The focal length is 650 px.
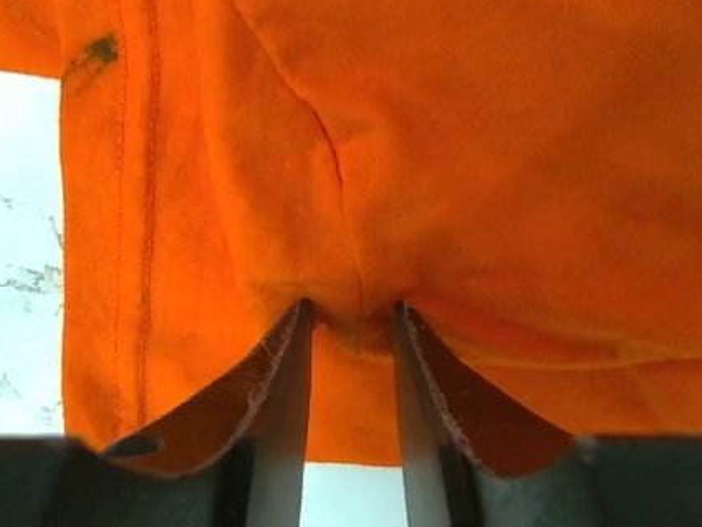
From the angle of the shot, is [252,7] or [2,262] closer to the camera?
[252,7]

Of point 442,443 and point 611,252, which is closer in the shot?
point 442,443

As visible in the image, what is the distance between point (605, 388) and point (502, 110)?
0.080 meters

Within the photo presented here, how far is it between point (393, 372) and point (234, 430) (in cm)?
8.9

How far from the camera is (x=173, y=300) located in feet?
0.535

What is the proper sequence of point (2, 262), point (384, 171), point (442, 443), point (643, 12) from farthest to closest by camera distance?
1. point (2, 262)
2. point (384, 171)
3. point (643, 12)
4. point (442, 443)

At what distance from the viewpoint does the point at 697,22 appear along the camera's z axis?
10.7 cm

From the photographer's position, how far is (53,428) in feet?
0.581

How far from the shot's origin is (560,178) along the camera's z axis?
0.129 m

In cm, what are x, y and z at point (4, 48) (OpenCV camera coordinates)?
(-7.8, -4.9, 14.4)

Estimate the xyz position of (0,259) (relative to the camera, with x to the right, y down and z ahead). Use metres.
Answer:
(-0.088, -0.001, 0.162)

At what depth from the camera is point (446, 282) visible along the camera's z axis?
0.145 meters

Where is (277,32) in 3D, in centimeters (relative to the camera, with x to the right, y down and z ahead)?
(-1.3, -4.2, 11.6)

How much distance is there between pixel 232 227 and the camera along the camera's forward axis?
14.0 cm

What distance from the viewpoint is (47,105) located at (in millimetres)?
150

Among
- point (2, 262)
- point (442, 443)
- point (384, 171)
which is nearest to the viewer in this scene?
point (442, 443)

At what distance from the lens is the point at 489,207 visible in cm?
13.3

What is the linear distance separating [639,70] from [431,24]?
0.038m

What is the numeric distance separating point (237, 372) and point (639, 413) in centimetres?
10.8

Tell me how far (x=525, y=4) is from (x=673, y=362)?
9.4 centimetres

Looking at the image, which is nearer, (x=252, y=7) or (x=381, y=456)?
(x=252, y=7)

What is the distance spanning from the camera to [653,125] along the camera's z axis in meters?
0.119

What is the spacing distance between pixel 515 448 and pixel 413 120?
0.072 m
